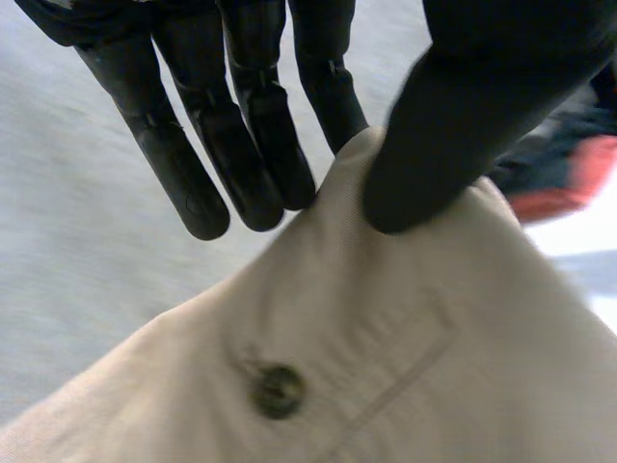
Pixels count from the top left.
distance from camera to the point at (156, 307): 575 mm
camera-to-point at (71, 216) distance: 524 mm
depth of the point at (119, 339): 540 mm
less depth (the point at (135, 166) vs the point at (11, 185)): The point at (11, 185)
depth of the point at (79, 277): 521 mm
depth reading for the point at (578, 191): 463 mm
